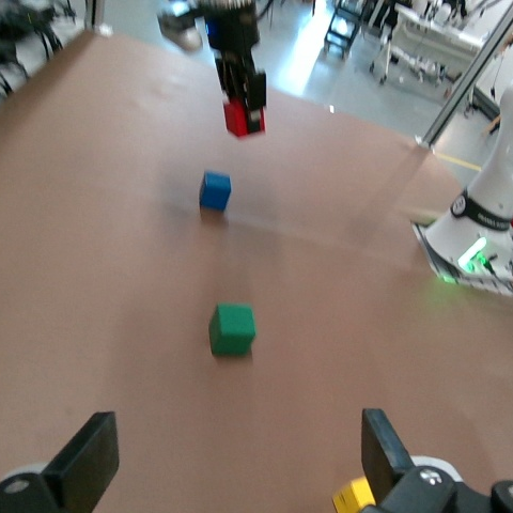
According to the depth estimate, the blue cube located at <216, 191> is 31 inches from the camera.
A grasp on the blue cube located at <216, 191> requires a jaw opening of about 2 inches.
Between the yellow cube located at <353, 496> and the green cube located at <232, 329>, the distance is 9 inches.
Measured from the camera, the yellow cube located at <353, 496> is 17 inches away.
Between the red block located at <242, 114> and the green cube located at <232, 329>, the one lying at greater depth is the red block.
